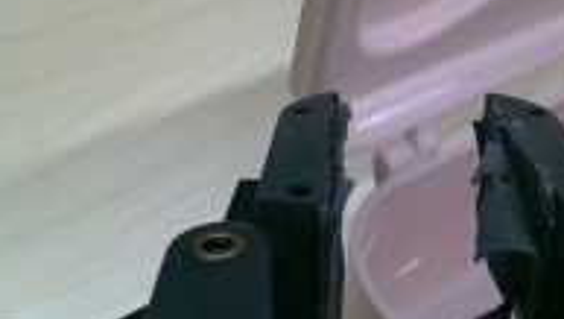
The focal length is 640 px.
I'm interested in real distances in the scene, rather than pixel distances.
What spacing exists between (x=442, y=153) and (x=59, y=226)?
193 mm

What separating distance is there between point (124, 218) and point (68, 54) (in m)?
0.11

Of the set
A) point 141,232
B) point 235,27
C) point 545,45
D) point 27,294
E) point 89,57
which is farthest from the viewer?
point 235,27

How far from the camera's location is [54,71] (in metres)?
0.36

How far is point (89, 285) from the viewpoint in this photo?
29.0 centimetres

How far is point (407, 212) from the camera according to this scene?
19.7 cm

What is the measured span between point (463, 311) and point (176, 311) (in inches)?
10.02

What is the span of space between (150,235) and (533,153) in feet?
0.80

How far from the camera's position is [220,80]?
14.46 inches

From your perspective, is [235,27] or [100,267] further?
[235,27]

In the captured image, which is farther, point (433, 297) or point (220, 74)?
point (220, 74)

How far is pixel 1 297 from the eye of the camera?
28.4 centimetres

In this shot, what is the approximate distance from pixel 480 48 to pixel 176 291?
16.5cm

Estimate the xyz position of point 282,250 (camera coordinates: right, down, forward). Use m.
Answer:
(0.000, 0.011, 0.079)

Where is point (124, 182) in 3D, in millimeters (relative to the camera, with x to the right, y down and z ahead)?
(-76, 11, 322)

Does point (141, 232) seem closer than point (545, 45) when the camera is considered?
No

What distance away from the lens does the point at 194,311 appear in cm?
6.4

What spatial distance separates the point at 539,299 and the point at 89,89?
0.31 meters

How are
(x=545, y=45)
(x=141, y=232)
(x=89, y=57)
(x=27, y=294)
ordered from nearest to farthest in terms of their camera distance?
(x=545, y=45)
(x=27, y=294)
(x=141, y=232)
(x=89, y=57)

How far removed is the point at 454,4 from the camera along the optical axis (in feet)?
0.61

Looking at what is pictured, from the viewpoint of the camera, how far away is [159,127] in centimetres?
34.4

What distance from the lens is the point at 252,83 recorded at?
0.37 metres

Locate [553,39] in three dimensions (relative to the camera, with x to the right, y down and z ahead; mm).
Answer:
(99, -44, 220)
